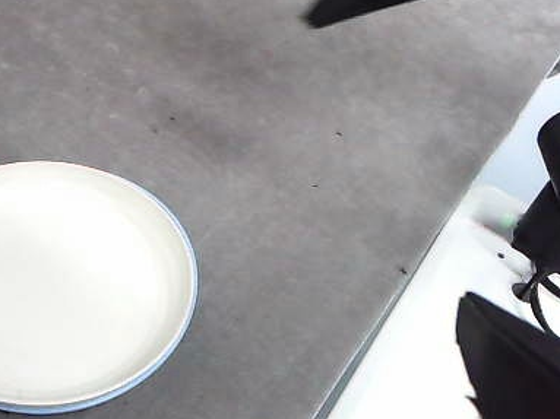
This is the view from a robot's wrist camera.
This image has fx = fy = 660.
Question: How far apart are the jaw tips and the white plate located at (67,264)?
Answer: about 390 millimetres

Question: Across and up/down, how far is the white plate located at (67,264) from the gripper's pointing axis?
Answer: left: 110 millimetres, down: 178 millimetres

